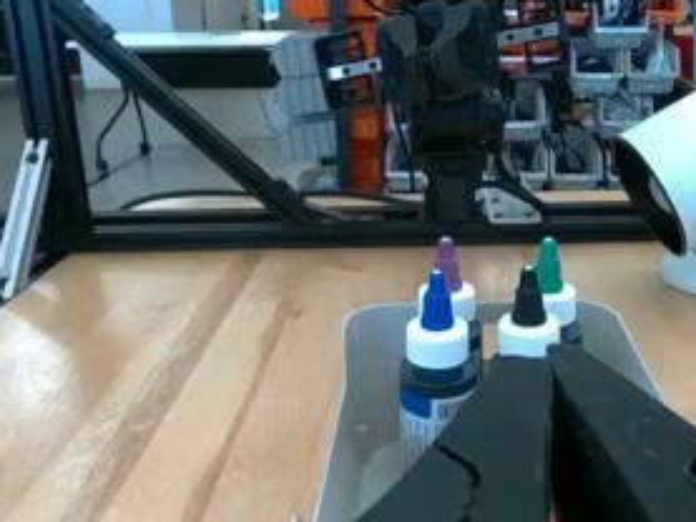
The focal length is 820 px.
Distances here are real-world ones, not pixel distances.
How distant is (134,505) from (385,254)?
14.70 inches

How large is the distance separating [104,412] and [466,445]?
1.539ft

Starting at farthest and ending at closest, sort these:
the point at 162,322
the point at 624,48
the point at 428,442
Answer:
1. the point at 624,48
2. the point at 162,322
3. the point at 428,442

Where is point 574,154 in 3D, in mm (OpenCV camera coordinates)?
(671, -316, 2338)

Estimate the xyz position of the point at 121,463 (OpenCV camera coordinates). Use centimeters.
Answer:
(-11.7, 10.7, 45.7)

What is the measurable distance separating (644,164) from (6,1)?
55.2 cm

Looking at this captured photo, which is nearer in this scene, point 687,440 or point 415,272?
point 687,440

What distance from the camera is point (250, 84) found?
3.273 m

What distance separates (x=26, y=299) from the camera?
2.271ft

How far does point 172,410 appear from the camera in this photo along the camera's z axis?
1.669ft

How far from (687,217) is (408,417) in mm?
315

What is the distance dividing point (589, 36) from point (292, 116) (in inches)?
42.73

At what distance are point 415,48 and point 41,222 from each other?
1.356 ft

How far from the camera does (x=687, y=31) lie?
218.8 centimetres

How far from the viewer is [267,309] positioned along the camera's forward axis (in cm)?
64.3

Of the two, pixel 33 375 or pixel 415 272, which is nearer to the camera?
pixel 33 375

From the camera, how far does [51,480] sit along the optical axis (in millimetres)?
448

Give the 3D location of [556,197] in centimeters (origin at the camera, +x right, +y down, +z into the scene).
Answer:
(21.8, -6.7, 82.8)

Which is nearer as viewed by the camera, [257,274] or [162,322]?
[162,322]

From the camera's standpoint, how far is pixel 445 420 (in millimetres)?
357

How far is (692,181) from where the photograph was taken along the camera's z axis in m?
0.562

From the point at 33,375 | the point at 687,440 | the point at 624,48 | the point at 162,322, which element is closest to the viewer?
the point at 687,440

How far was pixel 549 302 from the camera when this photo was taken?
374mm
